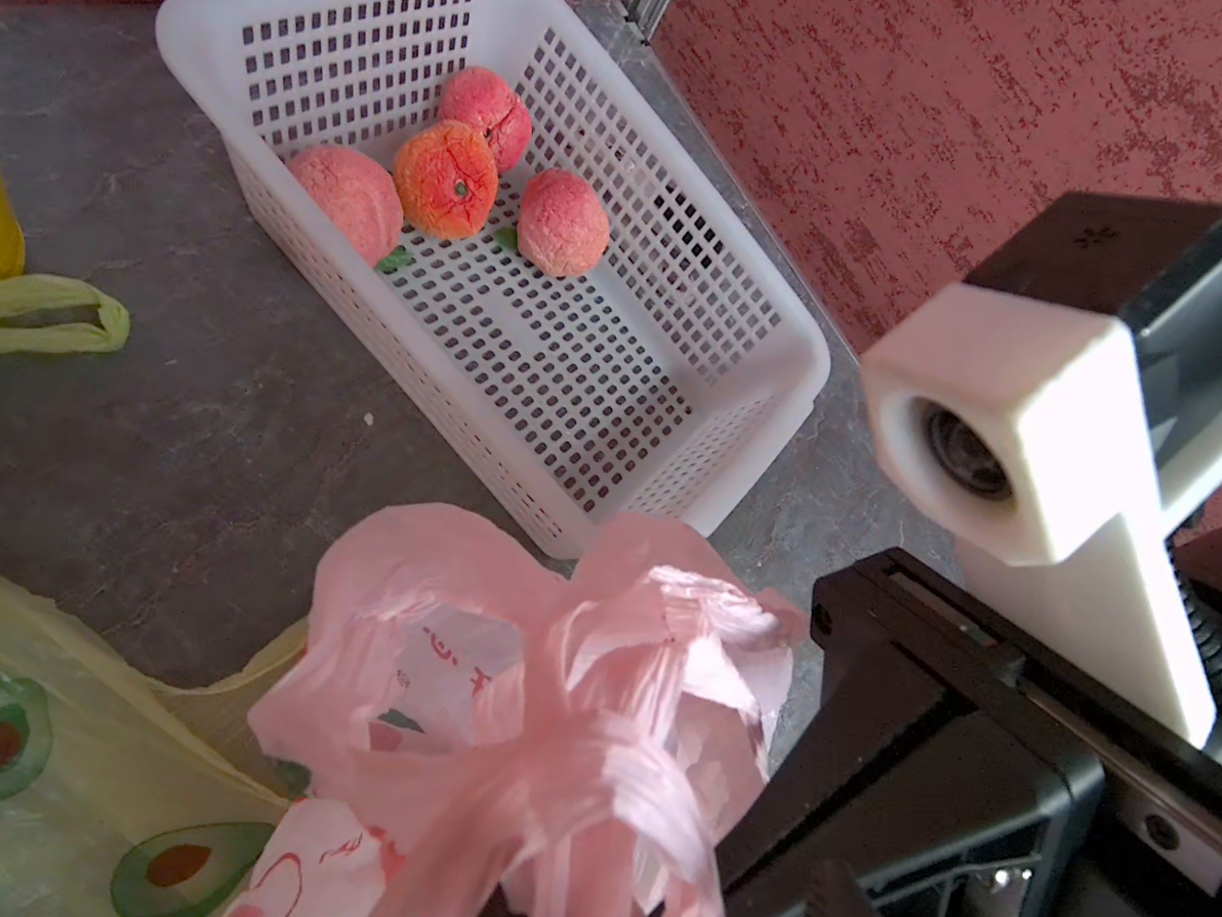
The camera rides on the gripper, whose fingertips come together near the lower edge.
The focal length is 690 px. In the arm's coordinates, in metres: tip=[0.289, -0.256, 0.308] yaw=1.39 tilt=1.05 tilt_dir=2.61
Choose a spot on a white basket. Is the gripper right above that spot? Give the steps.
White basket: pixel (623, 387)
Where the gripper would land: (348, 898)
Offset right in the image ≈ 0.128 m
Offset up in the image ≈ 0.314 m
Image right, in the arm's axes = (cos(yaw), sin(yaw)) = (cos(1.39), sin(1.39)) = (0.180, 0.984)
Image up, in the arm's axes = (-sin(yaw), cos(yaw)) = (-0.984, 0.180)
Move = offset right · image right + offset up · image up = 0.128 · (0.180, 0.984) + 0.314 · (-0.984, 0.180) = (-0.286, 0.182) m
New position = tip + move = (0.289, -0.256) + (-0.286, 0.182) = (0.003, -0.074) m
Length of the move = √((-0.286)² + 0.182²) = 0.339 m
Lined up (within 0.02 m)? 0.339 ≥ 0.02, so no
